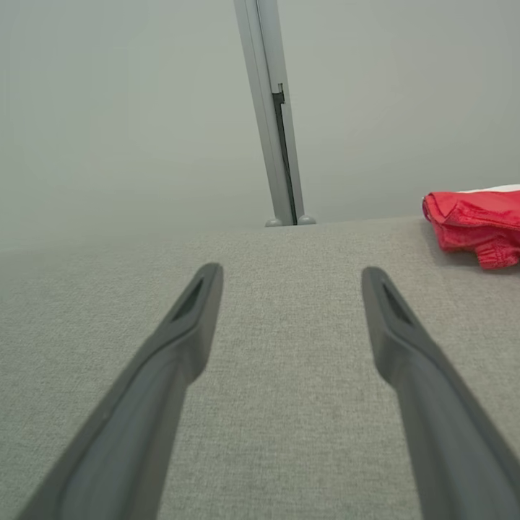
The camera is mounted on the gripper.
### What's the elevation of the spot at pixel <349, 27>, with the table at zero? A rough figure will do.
0.19 m

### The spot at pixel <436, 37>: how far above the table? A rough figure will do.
0.16 m

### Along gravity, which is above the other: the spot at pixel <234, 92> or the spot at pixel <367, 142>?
The spot at pixel <234, 92>

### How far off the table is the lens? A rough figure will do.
0.19 m

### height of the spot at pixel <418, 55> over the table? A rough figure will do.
0.13 m

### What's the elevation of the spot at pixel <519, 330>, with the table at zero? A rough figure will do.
0.00 m

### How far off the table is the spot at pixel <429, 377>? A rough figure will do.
0.13 m

